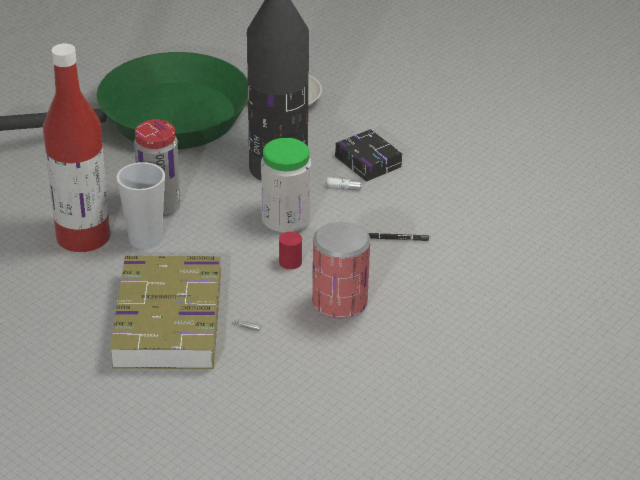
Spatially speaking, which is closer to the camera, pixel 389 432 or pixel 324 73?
pixel 389 432

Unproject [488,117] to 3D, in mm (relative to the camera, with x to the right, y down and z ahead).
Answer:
(267, -194, 2305)

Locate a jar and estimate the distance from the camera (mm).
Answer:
[160,154], 2014 mm

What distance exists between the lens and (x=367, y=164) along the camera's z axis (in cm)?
214.9

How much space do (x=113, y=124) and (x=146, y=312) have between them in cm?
49.8

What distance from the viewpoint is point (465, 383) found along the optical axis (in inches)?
71.69

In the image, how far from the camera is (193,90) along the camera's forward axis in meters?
2.35

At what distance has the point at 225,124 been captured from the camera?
221.3cm

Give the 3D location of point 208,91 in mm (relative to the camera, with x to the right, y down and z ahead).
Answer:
(-180, -240, 2346)

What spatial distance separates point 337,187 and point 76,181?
40.3 cm

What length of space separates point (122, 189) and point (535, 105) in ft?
2.40

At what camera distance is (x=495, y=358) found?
185.8cm

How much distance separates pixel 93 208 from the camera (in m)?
1.98

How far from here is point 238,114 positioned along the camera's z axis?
2233 millimetres

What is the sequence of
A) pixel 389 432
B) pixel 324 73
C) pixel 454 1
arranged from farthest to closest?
pixel 454 1, pixel 324 73, pixel 389 432

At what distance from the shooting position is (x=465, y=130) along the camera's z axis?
7.462 ft

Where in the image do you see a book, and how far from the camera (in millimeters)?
[167, 313], 1868 millimeters

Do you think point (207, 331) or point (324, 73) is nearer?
point (207, 331)

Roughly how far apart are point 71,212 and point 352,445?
0.53 metres
